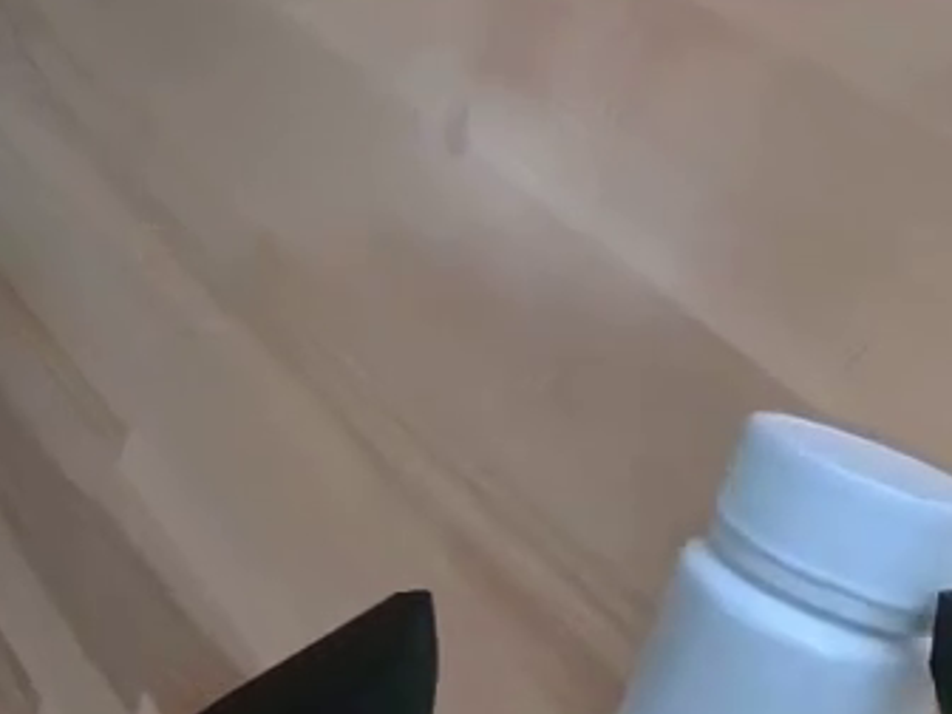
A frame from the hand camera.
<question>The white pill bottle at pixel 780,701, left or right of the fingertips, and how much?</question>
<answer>0.4 inches right</answer>
